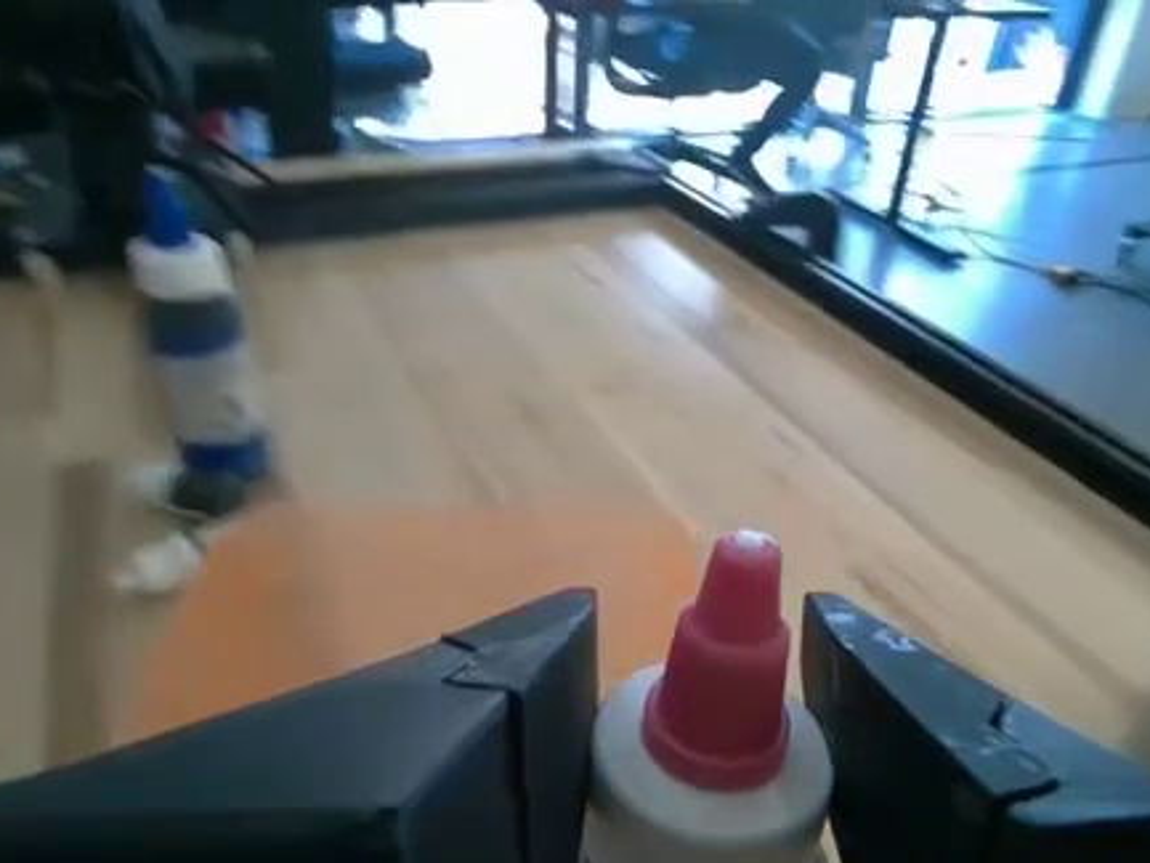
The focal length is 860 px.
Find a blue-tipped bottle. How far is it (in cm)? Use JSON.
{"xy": [176, 261], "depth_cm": 28.9}
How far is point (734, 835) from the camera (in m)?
0.080
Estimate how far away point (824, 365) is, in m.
0.463
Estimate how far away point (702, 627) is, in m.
0.082
